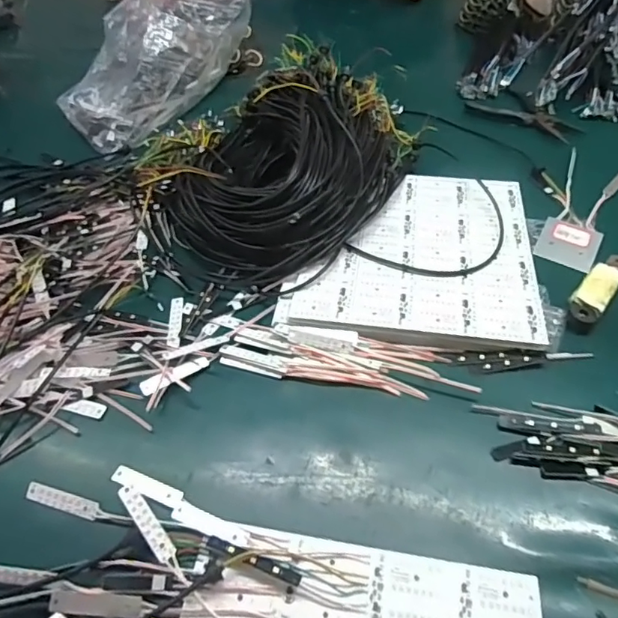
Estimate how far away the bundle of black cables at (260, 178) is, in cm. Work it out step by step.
Edge pixels: (159, 258), (381, 89)
Real size across the view ≈ 32.9 cm
Size in pixels = √((381 − 159)² + (258 − 89)²) = 279 px
Focal length ≈ 520 px
Distance = focal length × real size / size in pixels = 520 × 32.9 / 279 = 61.3 cm
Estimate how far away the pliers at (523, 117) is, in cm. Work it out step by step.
Edge pixels: (465, 99), (570, 134)
Real size across the view ≈ 15.2 cm
Size in pixels = √((570 − 465)² + (134 − 99)²) = 111 px
Distance = focal length × real size / size in pixels = 520 × 15.2 / 111 = 71.2 cm
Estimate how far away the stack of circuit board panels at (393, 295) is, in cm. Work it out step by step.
Edge pixels: (274, 313), (547, 330)
Real size across the view ≈ 28.5 cm
Size in pixels = √((547 − 274)² + (330 − 313)²) = 274 px
Distance = focal length × real size / size in pixels = 520 × 28.5 / 274 = 54.1 cm
